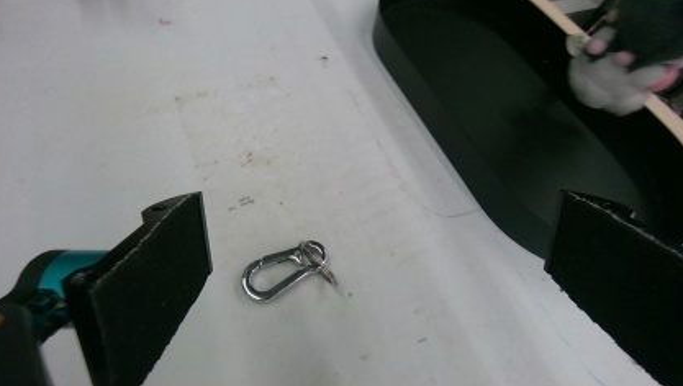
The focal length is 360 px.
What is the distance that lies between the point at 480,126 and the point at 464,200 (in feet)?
0.23

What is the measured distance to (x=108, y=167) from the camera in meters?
0.22

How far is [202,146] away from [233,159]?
0.02 meters

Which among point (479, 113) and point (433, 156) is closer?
point (433, 156)

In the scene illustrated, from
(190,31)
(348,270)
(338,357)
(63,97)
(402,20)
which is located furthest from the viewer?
(402,20)

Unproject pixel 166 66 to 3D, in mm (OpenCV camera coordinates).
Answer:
(-132, -96, 265)

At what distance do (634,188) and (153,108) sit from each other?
350 mm

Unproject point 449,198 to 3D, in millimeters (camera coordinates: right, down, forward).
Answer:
(72, 4, 237)

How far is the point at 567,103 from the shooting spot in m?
0.30

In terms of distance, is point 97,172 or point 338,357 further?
point 97,172

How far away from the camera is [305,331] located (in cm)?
18.3

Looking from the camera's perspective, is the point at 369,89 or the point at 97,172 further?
the point at 369,89

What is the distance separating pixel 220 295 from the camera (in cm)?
18.6

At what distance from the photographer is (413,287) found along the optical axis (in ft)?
0.67

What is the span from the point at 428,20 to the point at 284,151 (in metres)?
0.20

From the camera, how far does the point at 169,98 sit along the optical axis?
9.83 inches

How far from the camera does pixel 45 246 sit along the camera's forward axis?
7.40 inches

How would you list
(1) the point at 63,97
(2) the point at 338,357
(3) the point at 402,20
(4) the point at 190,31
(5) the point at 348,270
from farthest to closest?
(3) the point at 402,20 → (4) the point at 190,31 → (1) the point at 63,97 → (5) the point at 348,270 → (2) the point at 338,357

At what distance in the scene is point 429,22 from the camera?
0.33m

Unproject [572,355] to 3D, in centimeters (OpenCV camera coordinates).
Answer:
(12.6, 8.9, 19.4)

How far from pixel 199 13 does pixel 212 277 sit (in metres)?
0.23

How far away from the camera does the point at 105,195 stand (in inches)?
8.15

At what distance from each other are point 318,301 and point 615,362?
166 millimetres
